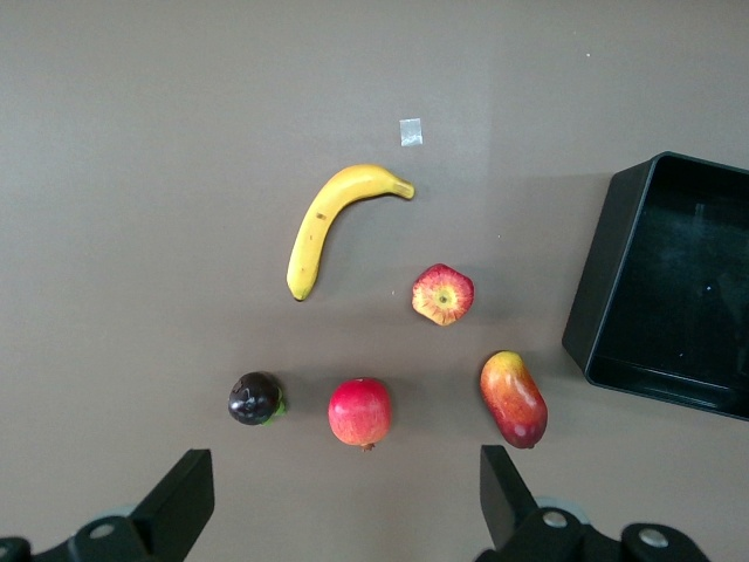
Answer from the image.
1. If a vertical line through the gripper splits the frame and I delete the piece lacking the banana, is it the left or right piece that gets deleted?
right
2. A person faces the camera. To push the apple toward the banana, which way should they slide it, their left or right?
right
